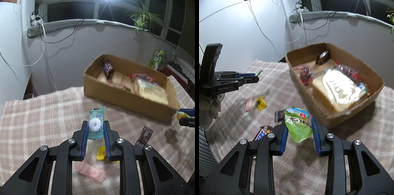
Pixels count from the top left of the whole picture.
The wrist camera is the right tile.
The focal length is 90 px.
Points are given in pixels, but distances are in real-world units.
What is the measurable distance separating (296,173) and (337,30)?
70.5cm

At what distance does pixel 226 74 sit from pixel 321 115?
24.7cm

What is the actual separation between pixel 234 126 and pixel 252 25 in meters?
0.52

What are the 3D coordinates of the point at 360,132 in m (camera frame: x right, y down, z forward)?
(0.129, 0.073, 0.145)

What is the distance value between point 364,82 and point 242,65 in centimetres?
55.1

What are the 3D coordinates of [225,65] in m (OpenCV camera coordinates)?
(-0.356, -0.152, 0.338)

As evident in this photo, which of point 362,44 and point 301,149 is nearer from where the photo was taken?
point 301,149

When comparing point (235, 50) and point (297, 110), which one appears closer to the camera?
point (297, 110)

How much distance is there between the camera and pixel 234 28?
287mm

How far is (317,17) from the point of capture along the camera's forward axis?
16.81 inches

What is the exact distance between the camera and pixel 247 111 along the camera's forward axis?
0.24 meters

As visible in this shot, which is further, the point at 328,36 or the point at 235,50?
the point at 328,36

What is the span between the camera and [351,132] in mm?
152

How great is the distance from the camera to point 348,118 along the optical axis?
147 mm

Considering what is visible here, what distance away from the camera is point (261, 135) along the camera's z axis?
169mm

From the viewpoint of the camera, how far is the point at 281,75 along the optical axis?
1.024ft

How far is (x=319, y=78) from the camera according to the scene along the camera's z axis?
20.5 cm
